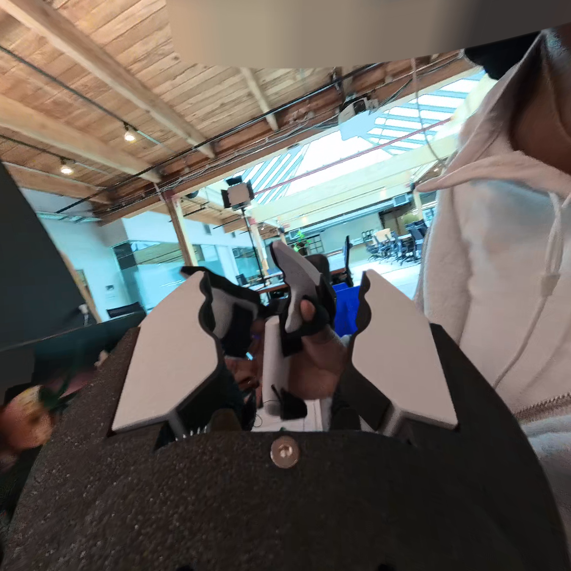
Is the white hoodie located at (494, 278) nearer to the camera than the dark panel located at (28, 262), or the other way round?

white hoodie

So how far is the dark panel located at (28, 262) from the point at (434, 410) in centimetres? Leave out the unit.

60.7

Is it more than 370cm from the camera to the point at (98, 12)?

nope

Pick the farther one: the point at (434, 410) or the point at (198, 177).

point at (198, 177)

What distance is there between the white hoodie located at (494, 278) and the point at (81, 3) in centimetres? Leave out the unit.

348.5

